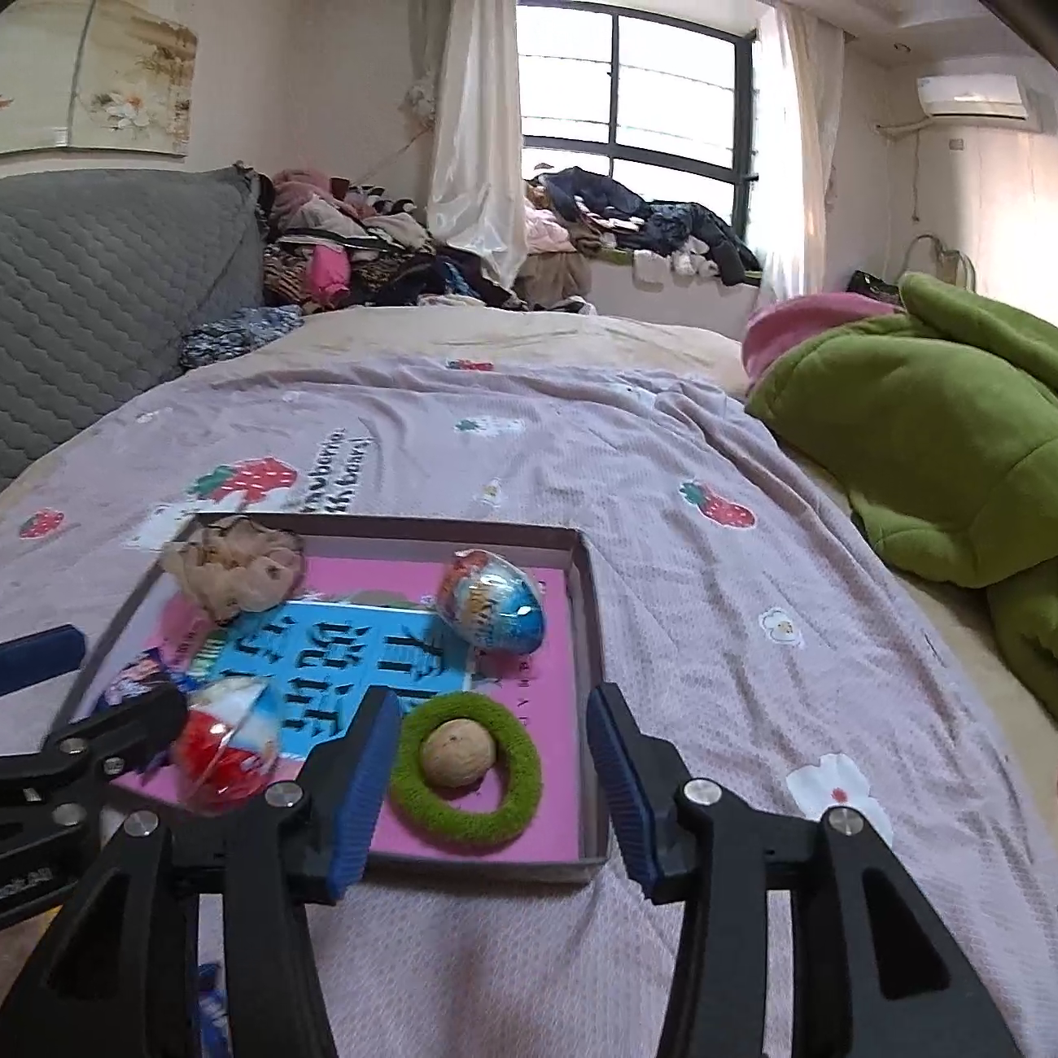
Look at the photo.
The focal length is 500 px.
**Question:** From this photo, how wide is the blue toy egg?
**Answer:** 0.06 m

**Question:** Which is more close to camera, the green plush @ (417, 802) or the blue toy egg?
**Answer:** the green plush

